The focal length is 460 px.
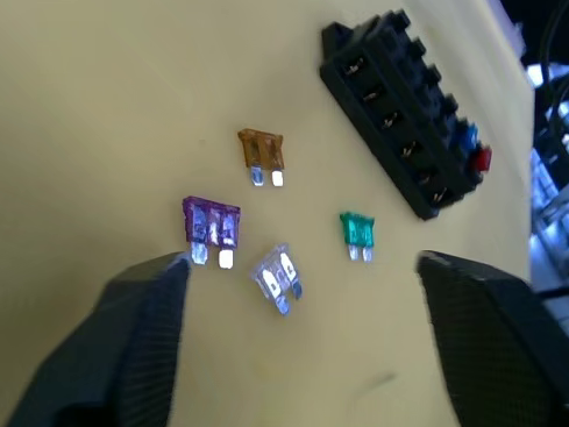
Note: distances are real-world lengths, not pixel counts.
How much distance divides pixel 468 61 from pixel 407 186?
213mm

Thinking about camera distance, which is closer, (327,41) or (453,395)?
(453,395)

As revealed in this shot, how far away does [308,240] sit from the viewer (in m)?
0.17

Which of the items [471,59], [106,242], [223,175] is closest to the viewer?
[106,242]

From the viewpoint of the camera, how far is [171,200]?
131 millimetres

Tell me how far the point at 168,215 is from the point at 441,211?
181 millimetres

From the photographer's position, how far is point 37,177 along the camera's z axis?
0.11 m

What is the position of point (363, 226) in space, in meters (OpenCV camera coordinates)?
(0.033, 0.005, 0.193)

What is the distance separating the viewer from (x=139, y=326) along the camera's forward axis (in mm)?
63

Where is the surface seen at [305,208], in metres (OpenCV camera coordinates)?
(0.008, -0.002, 0.173)

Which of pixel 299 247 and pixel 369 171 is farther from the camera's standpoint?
pixel 369 171

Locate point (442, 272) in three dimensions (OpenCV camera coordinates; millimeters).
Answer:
(30, 11, 88)

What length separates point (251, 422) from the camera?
0.396 ft

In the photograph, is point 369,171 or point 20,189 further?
point 369,171

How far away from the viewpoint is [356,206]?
0.20 metres

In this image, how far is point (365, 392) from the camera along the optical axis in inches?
6.31

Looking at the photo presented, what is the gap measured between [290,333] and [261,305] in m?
0.01

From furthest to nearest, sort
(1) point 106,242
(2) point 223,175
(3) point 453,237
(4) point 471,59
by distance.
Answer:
(4) point 471,59, (3) point 453,237, (2) point 223,175, (1) point 106,242

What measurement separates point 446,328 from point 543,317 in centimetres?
2.4

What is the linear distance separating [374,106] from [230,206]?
0.348 ft

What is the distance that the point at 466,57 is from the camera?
38.4cm

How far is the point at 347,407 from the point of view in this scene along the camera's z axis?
0.15 metres

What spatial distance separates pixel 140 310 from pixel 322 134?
148 millimetres
